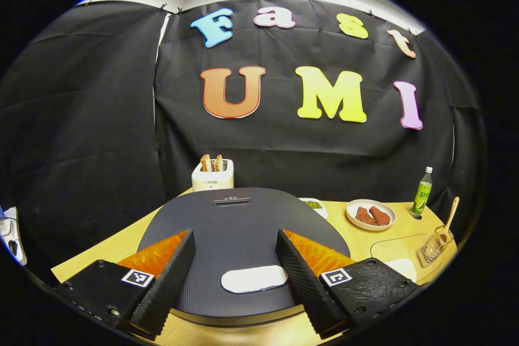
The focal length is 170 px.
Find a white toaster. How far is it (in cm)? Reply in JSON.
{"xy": [213, 175], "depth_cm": 46.1}
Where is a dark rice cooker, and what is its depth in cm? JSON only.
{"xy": [241, 221], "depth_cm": 18.7}
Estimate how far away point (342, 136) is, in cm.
62.3
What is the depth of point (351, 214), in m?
0.443
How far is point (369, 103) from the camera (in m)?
0.546
